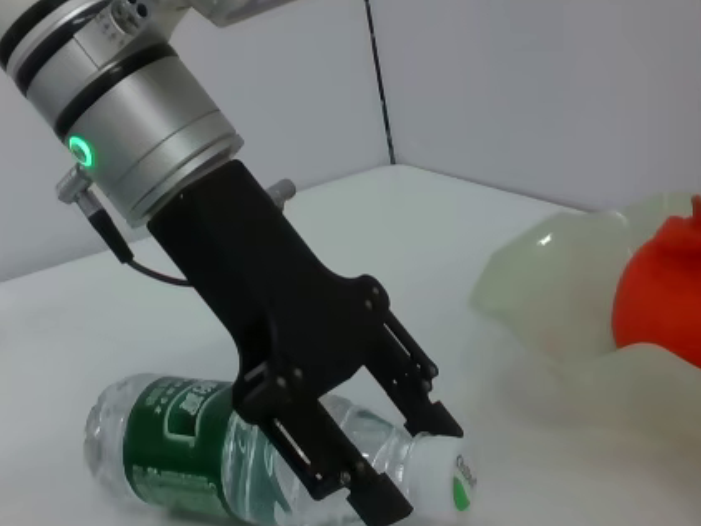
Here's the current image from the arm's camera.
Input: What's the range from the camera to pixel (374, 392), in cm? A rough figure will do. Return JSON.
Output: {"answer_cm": 55}
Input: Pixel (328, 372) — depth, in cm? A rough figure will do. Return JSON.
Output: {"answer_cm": 36}
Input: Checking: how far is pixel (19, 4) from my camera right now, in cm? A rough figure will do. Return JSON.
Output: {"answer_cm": 35}
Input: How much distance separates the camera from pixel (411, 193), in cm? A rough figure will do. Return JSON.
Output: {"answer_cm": 90}
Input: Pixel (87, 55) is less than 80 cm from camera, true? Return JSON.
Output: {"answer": true}
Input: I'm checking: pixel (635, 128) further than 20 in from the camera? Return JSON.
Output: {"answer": true}
